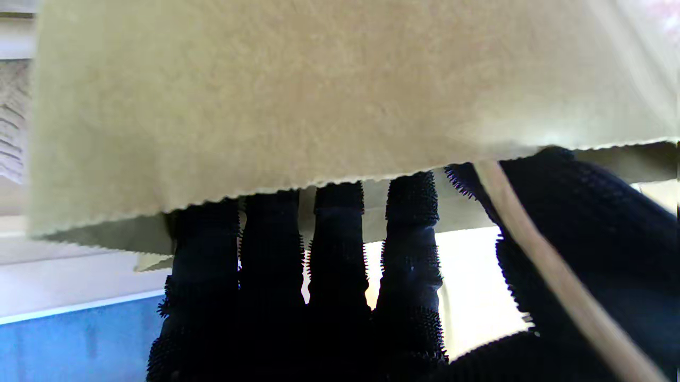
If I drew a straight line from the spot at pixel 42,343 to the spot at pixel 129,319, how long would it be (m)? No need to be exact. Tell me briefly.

Looks like 0.05 m.

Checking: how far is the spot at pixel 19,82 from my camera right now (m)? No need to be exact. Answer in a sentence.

I'd estimate 0.28 m.

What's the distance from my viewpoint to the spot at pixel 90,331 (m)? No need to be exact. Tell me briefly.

Maybe 0.20 m.

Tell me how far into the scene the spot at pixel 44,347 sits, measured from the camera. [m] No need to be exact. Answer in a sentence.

Its depth is about 0.19 m.

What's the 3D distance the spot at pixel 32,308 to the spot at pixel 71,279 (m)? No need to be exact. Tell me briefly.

Close to 0.03 m.

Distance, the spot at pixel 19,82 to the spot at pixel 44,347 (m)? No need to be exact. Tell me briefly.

Roughly 0.26 m.

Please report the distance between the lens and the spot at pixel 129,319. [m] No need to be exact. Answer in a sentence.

It's about 0.21 m away.

